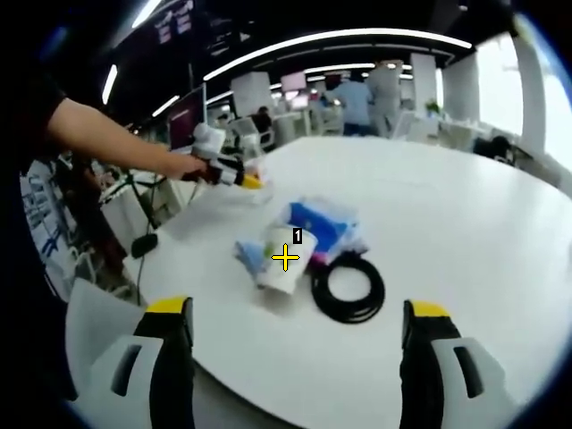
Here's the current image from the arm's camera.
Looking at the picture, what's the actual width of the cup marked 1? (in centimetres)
5.9 centimeters, roughly.

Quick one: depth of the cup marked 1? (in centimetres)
23.0 centimeters or so.

